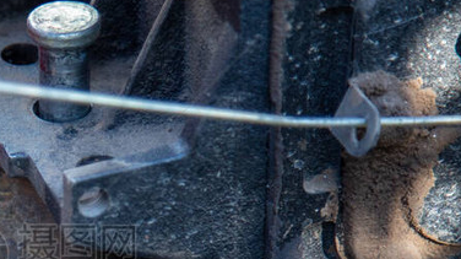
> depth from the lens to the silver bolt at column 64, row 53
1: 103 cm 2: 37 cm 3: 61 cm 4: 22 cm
3
